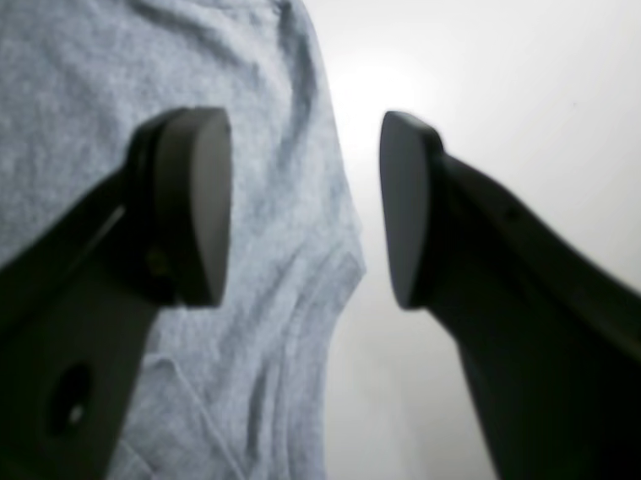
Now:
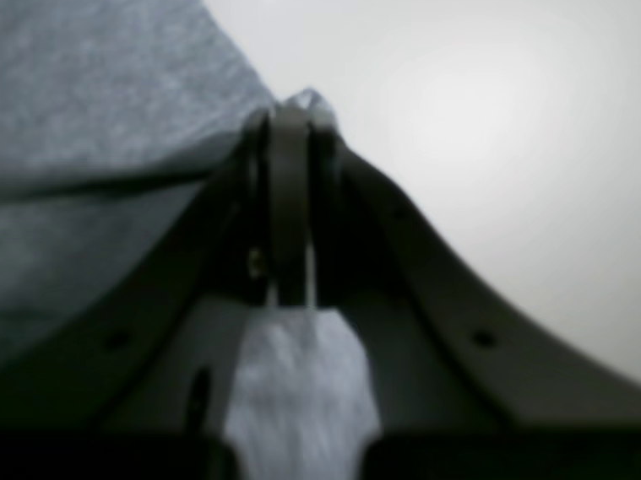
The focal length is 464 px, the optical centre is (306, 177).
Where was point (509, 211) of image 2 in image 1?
[365, 17]
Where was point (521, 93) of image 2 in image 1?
out of view
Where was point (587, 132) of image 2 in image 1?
out of view
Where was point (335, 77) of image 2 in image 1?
out of view
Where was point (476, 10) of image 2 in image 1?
out of view
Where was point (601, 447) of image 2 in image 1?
on the gripper
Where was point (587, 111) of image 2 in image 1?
out of view
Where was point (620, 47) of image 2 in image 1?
out of view
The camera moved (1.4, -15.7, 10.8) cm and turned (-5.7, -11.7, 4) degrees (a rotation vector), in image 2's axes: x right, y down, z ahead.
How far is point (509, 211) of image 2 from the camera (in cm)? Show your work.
Match in image 1: (365, 17)
Lens distortion: small
Corrected for the turn = (365, 17) rotated by (5.7, 11.7, -4) degrees = (456, -54)
Parallax in y = -54 − 211 = -265 px
Pixels from centre = -54 − 177 = -231 px
Depth = (focal length × move down − pixels from centre × move ahead) / parallax = (464 × (-15.7) − (-231) × 10.8) / (-265) = (-7284.8 − (-2494.8)) / (-265) = -4790 / (-265) = 18.1 cm
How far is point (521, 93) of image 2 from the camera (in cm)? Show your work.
Match in image 1: out of view, so can't triangulate
Depth by eye ≈ 18.8 cm
